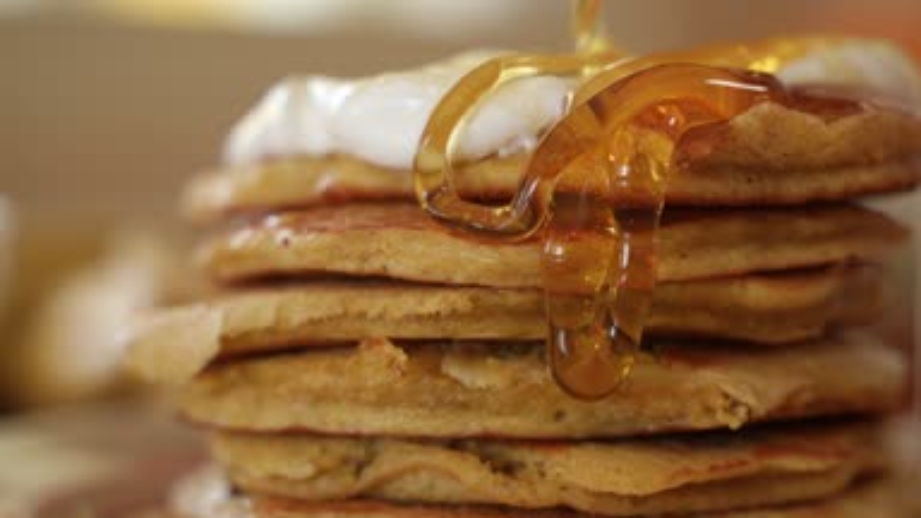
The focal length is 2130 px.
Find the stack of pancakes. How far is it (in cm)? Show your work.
Pixel: (473, 413)
Endpoints: (149, 377), (905, 363)
Span in pixels = √((905 − 149)² + (377 − 363)²) = 756 px
Physical span ≈ 10.3 cm
Distance = focal length × physical span / span in pixels = 2130 × 10.3 / 756 = 29.0 cm
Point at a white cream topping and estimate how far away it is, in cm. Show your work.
Pixel: (500, 113)
Endpoints: (231, 133), (912, 65)
Span in pixels = √((912 − 231)² + (133 − 65)²) = 684 px
Physical span ≈ 9.5 cm
Distance = focal length × physical span / span in pixels = 2130 × 9.5 / 684 = 29.6 cm
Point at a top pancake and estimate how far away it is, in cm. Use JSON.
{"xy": [703, 169], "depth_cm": 28.3}
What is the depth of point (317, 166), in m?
0.302
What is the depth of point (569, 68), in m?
0.289
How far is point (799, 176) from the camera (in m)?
0.290
